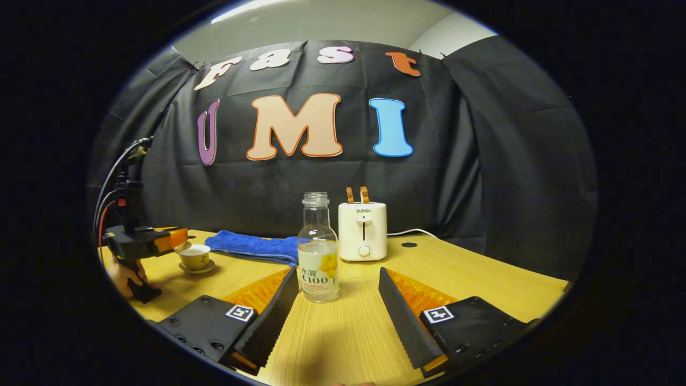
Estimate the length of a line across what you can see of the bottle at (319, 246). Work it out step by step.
True span ≈ 6.1 cm
Edge pixels: (297, 248), (337, 246)
Span in pixels = √((337 − 297)² + (248 − 246)²) = 40 px
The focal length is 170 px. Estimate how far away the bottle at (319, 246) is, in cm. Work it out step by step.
Distance from the camera = focal length × true span / span in pixels = 170 × 6.1 / 40 = 25.9 cm
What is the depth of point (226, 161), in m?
0.61
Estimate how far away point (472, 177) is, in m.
0.62
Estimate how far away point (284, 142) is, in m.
0.62
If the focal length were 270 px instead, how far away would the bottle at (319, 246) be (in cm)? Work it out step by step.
Distance from the camera = focal length × true span / span in pixels = 270 × 6.1 / 40 = 41.2 cm
